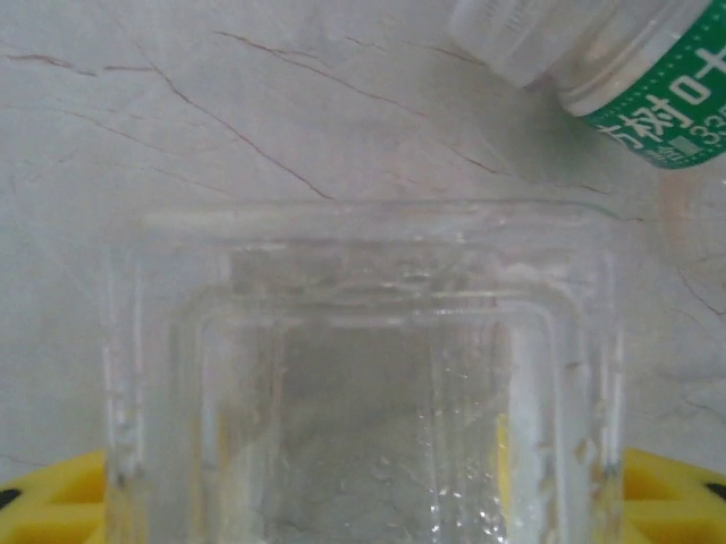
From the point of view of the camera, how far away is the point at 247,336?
0.095m

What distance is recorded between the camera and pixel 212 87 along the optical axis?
93 millimetres

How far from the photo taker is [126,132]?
92 millimetres

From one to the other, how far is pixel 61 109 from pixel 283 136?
4.5 cm

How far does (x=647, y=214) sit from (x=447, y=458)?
7.2cm

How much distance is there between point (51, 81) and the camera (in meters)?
0.090

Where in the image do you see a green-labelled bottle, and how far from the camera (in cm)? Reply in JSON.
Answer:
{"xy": [641, 79], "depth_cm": 6.5}

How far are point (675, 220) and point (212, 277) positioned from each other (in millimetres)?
106

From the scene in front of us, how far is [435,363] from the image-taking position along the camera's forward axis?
0.098 metres

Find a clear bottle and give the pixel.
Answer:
(622, 59)

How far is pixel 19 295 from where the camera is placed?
9.0 centimetres

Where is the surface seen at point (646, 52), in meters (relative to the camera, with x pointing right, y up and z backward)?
(0.041, 0.031, -0.062)

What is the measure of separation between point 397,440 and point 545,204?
0.204ft

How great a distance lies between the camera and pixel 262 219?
9.5cm

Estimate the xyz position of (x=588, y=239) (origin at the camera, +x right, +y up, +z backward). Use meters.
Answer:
(0.053, 0.008, -0.101)

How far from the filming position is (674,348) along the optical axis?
0.103 meters
